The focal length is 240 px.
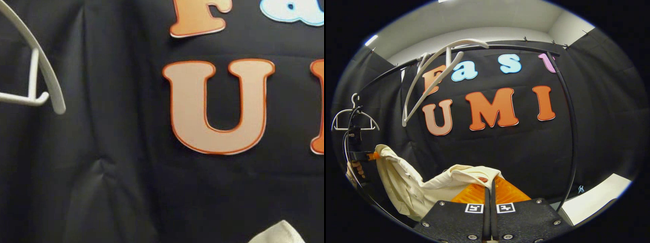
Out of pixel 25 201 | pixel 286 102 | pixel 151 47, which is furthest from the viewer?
pixel 151 47

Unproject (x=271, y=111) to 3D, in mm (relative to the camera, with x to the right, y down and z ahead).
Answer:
(304, -36, 611)

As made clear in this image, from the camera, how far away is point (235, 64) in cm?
65.6

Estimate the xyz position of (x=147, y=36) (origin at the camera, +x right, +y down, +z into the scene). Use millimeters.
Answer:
(-48, -328, 760)

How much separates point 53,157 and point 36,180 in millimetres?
89

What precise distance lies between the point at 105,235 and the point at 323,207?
2.258ft

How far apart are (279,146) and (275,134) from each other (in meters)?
0.04

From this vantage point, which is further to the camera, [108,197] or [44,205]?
[108,197]

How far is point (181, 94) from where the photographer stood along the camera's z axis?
71.0cm

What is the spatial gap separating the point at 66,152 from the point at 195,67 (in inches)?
18.57

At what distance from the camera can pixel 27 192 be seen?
1.546 ft

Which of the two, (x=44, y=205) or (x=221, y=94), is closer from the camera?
(x=44, y=205)

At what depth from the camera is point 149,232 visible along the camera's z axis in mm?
758

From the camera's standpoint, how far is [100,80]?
0.78 metres

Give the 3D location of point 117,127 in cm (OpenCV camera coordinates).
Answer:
(-14.5, 2.1, 77.0)

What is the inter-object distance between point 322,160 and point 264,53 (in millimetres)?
383

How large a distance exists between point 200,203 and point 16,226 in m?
0.52

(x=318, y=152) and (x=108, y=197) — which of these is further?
(x=108, y=197)

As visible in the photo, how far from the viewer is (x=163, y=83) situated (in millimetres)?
734

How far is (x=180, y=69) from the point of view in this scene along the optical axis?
0.71 m

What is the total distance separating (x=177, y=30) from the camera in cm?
72.0

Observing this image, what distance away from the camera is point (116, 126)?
0.77 m

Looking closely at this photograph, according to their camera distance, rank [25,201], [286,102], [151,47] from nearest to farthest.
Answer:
[25,201] → [286,102] → [151,47]
